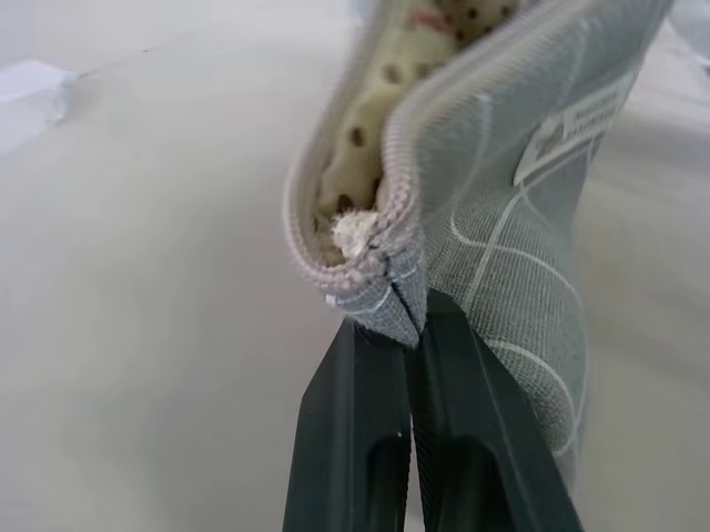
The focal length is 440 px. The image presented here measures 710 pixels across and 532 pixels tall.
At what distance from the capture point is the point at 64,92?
0.687 ft

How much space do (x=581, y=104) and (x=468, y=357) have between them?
82mm

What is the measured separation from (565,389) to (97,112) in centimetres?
22.1

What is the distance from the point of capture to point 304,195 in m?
0.072

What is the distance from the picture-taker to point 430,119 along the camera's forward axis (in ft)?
0.225

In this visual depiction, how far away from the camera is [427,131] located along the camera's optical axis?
69 millimetres

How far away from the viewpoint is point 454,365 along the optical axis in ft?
0.215

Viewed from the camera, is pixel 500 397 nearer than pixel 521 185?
Yes

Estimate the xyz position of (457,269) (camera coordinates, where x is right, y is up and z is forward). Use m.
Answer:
(0.024, -0.001, 0.104)

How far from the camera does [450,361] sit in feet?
0.216

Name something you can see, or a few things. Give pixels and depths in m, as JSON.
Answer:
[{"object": "fabric", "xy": [383, 300], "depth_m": 0.063}]

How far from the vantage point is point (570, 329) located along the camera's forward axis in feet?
0.307

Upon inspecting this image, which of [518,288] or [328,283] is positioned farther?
[518,288]

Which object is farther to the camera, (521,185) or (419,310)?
(521,185)

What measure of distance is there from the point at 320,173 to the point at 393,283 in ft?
0.082

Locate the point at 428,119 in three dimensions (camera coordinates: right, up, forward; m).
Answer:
(0.011, 0.023, 0.068)

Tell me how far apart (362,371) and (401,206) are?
0.079 ft

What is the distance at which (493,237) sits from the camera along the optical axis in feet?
0.360
